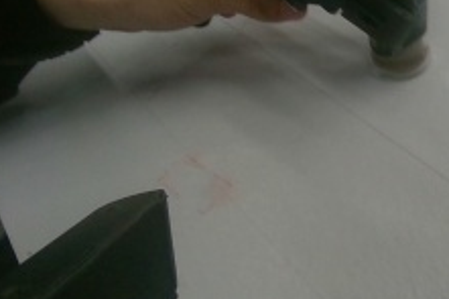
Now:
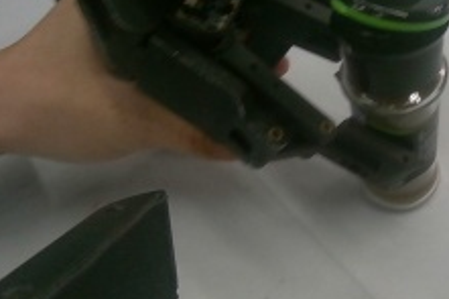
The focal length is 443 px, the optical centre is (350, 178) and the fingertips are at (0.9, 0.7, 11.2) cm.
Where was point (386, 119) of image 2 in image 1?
out of view
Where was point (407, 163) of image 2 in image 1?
[405, 20]
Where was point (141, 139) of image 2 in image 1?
[211, 2]
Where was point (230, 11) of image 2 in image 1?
out of view
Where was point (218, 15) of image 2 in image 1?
out of view
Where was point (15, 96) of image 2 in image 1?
out of view
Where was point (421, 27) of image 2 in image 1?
out of view
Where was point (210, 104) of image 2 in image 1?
out of view
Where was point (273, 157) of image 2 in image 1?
out of view
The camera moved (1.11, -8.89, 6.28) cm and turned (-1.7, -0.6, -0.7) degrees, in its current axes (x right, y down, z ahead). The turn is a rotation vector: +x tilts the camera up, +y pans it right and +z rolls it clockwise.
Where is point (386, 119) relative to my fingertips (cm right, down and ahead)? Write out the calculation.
Same point in image 1: out of view, so can't triangulate
Depth by eye ≈ 16.6 cm
Right of the camera = (x - centre x) · depth / focal length = (386 - 350) · 16.6 / 443 = 1.3 cm
Down from the camera = (y - centre y) · depth / focal length = (119 - 178) · 16.6 / 443 = -2.2 cm
Offset = (right, down, depth) - fingertips = (1.3, -2.2, 16.6) - (0.9, 0.7, 11.2) = (0.4, -2.9, 5.4) cm
Would closing now pinch that exact spot? no
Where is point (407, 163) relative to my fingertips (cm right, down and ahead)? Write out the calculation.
Same point in image 1: (405, 20)
Lens distortion: small
Corrected for the turn = (405, 20) rotated by (1.7, 0.6, 0.7) degrees = (412, 6)
Shift in y = 6 - 163 = -157 px
Pixels from centre = 6 - 178 = -172 px
Depth = (focal length · move down - pixels from centre · move ahead) / shift = (443 · (-8.89) - (-172) · 6.28) / (-157) = (-3938.27 - (-1080.16)) / (-157) = -2858.11 / (-157) = 18.2 cm
Right of the camera = (x - centre x) · depth / focal length = (407 - 350) · 18.2 / 443 = 2.3 cm
Down from the camera = (y - centre y) · depth / focal length = (163 - 178) · 18.2 / 443 = -0.6 cm
Offset = (right, down, depth) - fingertips = (2.3, -0.6, 18.2) - (0.9, 0.7, 11.2) = (1.4, -1.3, 7.0) cm
Would closing now pinch that exact spot? no
